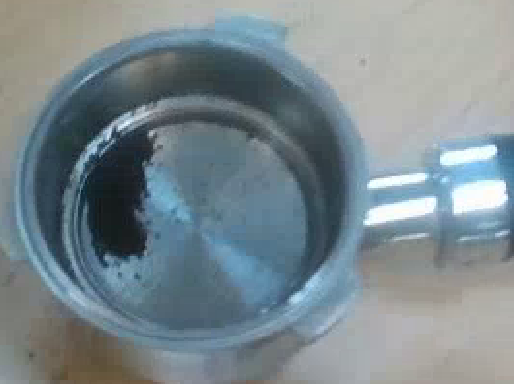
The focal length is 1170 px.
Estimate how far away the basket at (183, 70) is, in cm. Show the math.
True span ≈ 6.2 cm
Edge pixels: (70, 313), (328, 87)
Apparent span = √((328 - 70)² + (313 - 87)²) = 343 px
Distance = focal length · true span / apparent span = 1170 · 6.2 / 343 = 21.1 cm
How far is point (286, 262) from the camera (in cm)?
22.8
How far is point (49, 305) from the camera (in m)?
0.229
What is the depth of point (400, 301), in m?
0.253
